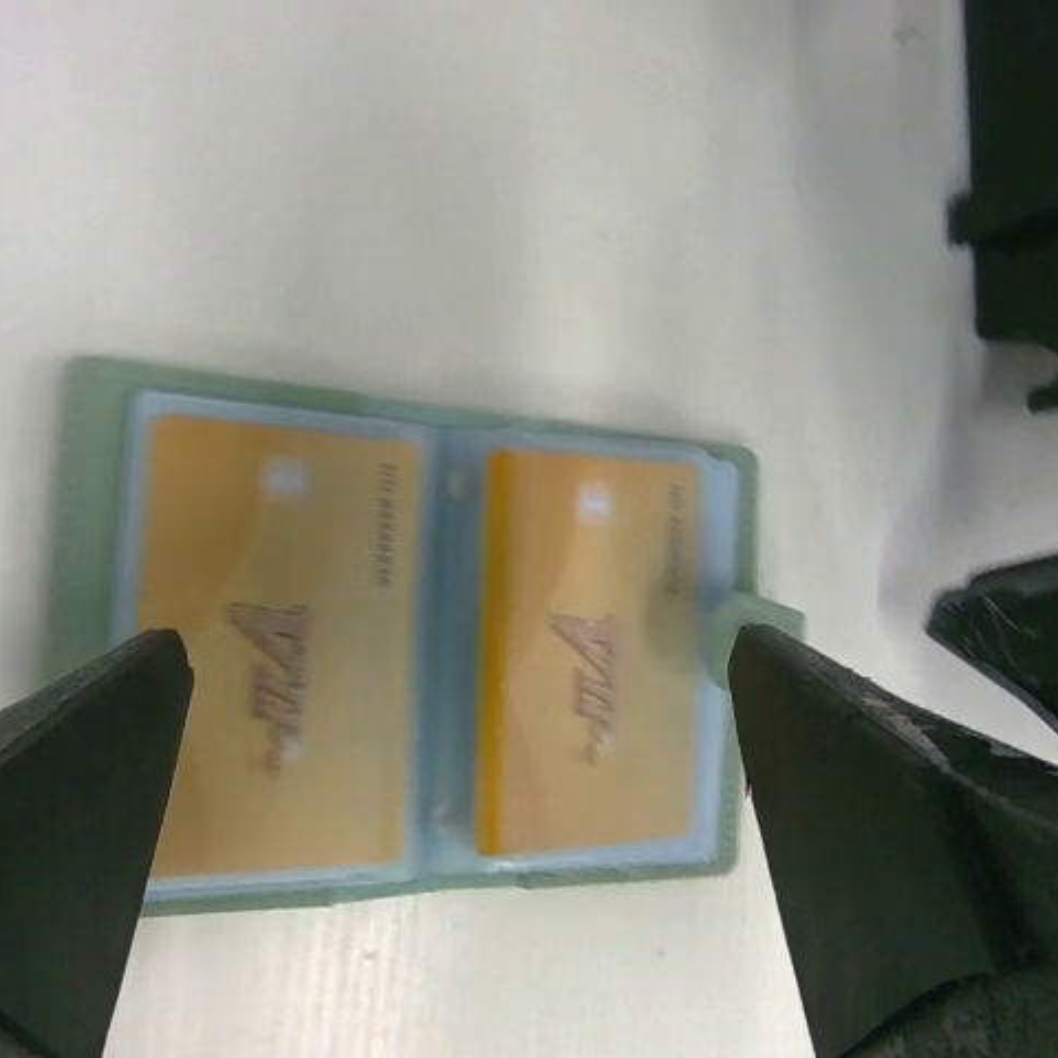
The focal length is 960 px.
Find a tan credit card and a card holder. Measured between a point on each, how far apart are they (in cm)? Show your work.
Tan credit card: pixel (278, 571), depth ≈ 18.4 cm
Card holder: pixel (439, 585), depth ≈ 19.7 cm
Offset across the image ≈ 3.1 cm
Depth offset = 19.7 - 18.4 = 1.3 cm
Distance = √(offset across the image² + depth offset²) = √(3.1² + 1.3²) = 3.4 cm
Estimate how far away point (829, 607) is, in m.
0.246
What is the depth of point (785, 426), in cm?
24.3
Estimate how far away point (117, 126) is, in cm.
18.7
